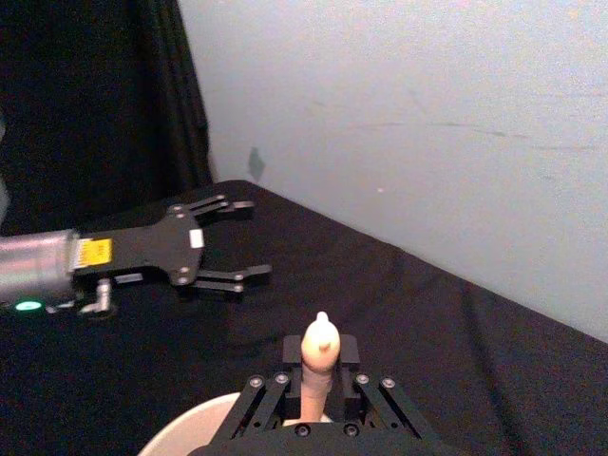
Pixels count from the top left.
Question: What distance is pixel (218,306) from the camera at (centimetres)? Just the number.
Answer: 44.0

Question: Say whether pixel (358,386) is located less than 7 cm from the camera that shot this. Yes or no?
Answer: No

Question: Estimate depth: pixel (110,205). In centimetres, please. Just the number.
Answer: 86.6

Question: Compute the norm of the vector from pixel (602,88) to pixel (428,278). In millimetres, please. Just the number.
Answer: 247

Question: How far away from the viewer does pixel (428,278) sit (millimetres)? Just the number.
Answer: 448

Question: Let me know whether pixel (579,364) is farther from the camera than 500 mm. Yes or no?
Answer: No

